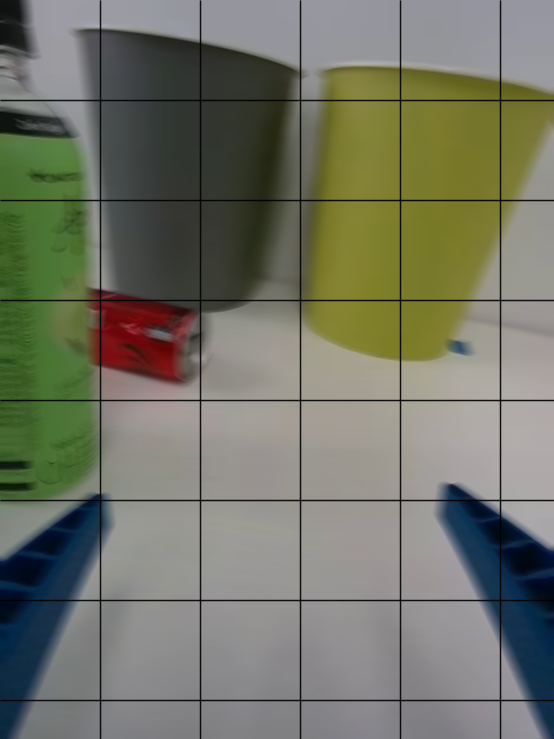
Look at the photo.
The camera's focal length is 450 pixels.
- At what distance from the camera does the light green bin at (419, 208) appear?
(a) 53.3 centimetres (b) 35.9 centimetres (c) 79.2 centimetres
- (b)
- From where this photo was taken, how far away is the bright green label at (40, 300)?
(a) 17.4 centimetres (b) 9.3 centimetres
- (a)
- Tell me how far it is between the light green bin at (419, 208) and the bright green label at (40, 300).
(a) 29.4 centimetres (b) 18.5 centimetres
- (a)
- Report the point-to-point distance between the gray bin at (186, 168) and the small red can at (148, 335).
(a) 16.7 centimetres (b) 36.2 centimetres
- (a)
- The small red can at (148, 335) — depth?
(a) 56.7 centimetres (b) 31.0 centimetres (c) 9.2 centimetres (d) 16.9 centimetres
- (b)
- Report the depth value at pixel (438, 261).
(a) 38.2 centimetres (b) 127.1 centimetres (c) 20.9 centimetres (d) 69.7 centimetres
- (a)
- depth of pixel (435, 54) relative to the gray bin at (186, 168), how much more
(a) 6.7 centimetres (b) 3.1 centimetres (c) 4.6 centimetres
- (a)
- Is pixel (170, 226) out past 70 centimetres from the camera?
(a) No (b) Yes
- (a)
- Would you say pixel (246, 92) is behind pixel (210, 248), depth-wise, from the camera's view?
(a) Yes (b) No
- (b)
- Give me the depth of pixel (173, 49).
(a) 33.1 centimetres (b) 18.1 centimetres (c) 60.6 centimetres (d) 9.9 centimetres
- (a)
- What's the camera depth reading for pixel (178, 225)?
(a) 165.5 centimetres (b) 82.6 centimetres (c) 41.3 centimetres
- (c)
